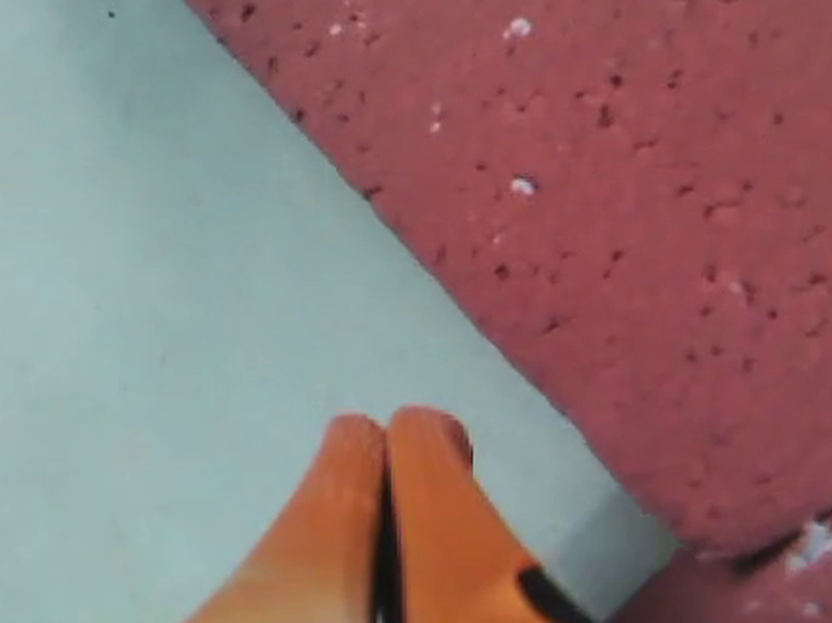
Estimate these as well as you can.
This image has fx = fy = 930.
the speckled brick located at (660, 78) separation from fingertips = 6 cm.
